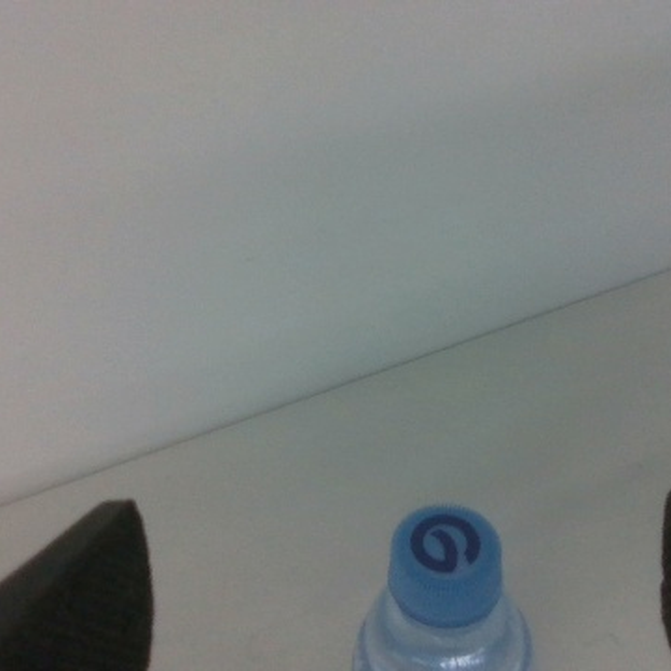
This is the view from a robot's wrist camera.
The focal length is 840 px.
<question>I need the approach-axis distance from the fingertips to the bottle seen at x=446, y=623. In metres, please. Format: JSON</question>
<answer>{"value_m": 0.102}</answer>
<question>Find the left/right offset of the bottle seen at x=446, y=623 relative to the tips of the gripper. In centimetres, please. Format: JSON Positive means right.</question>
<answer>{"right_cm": 1.4}</answer>
